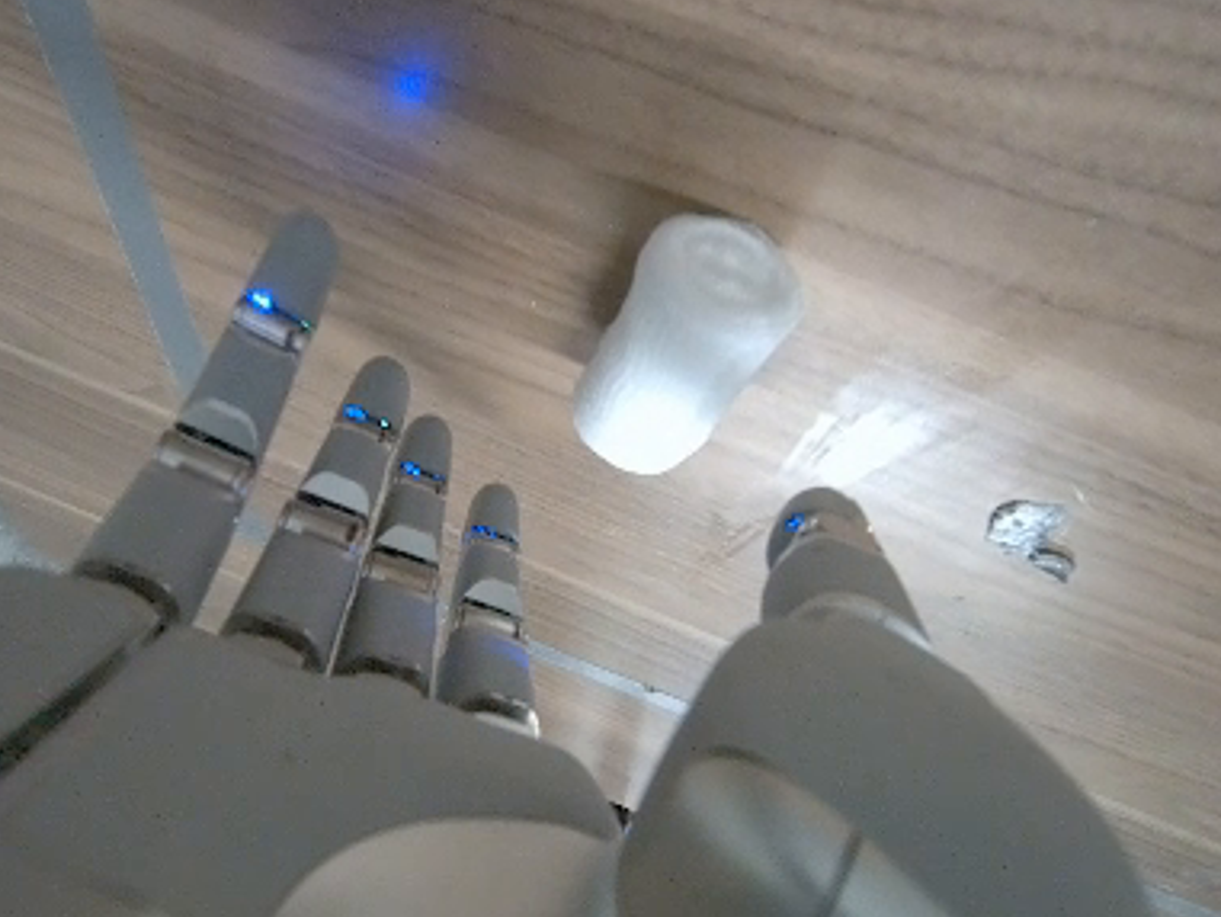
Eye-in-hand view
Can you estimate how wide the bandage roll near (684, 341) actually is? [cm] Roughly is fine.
about 3cm
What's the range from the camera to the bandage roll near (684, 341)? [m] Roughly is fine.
about 0.14m
